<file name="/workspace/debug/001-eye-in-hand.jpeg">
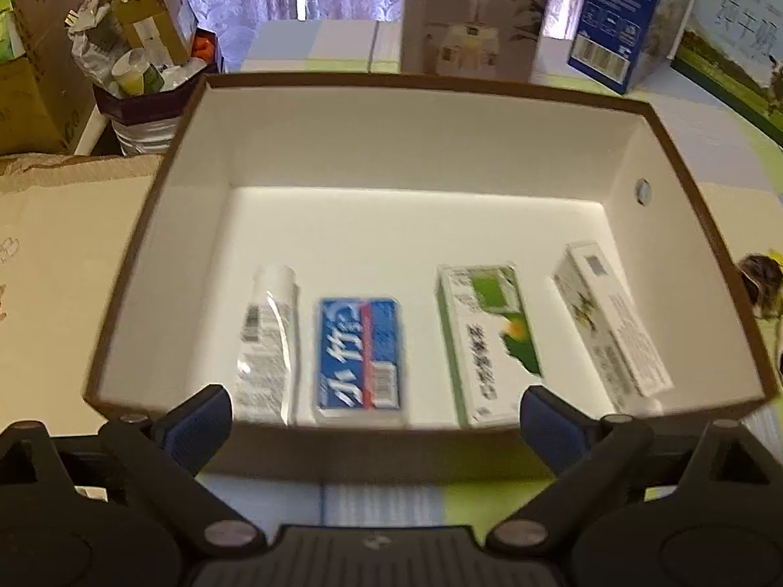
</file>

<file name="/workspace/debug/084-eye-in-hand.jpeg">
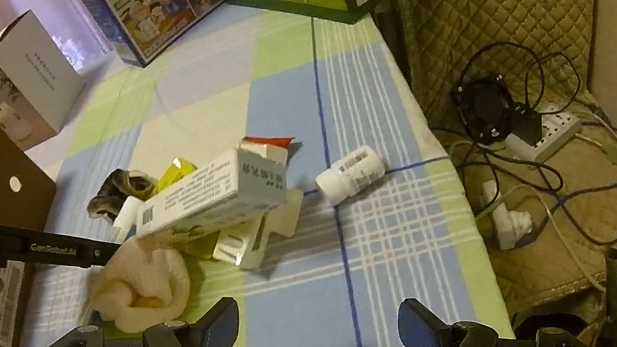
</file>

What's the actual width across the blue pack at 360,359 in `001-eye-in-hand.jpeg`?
My estimate is 4.9 cm.
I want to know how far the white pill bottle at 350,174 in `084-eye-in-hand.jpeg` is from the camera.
27.9 cm from the camera.
